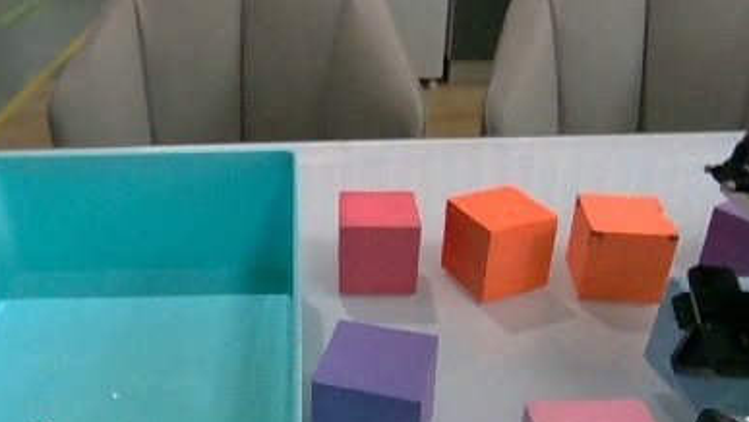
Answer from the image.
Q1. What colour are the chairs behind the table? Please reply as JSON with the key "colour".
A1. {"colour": "grey"}

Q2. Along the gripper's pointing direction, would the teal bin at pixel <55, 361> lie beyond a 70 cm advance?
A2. No

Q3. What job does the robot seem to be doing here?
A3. It seems to be picking up blocks, perhaps to sort them into the bin.

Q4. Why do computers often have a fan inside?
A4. A fan moves air over the hot parts to keep them from overheating.

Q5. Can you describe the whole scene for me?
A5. A pale table holds several cubes in orange, pink, purple and other colours, next to an empty teal bin on the left. Black gripper parts show at the right edge, by a bluish-grey block. Two grey chairs stand behind the table.

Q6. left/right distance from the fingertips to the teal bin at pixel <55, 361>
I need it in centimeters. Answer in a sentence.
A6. In the left-right direction, the teal bin at pixel <55, 361> is displaced from the claw by 16.2 cm left.

